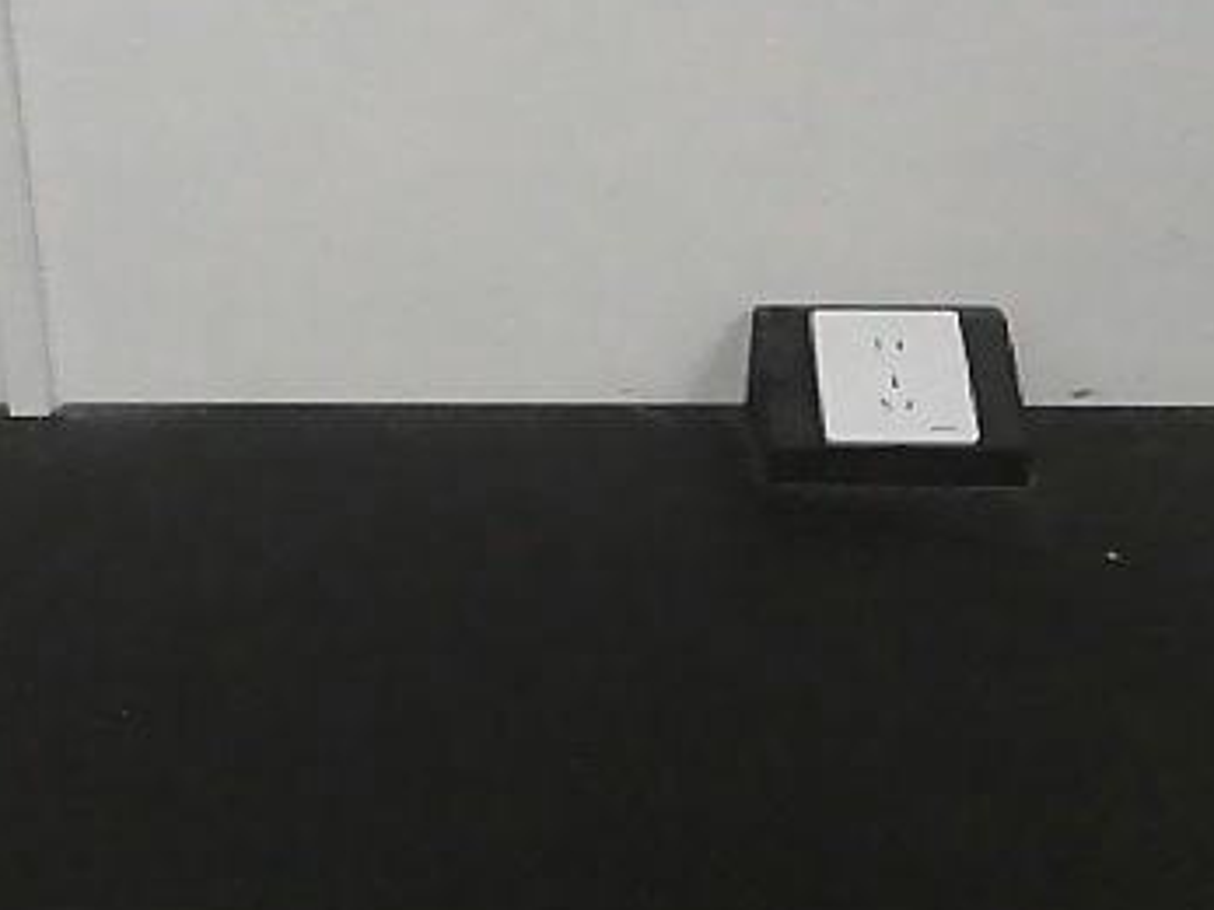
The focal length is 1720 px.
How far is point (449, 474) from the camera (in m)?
0.981
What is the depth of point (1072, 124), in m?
0.976
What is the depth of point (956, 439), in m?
0.957
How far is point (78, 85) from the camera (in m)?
0.963
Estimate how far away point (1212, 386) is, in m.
1.050
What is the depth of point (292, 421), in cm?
102.6
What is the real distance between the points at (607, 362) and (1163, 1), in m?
0.374
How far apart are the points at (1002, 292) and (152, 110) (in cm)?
50.6
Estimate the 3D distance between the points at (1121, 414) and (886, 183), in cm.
21.8
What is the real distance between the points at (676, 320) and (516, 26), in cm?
20.5
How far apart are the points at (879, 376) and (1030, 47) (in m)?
0.201
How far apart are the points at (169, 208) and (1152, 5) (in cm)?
56.6
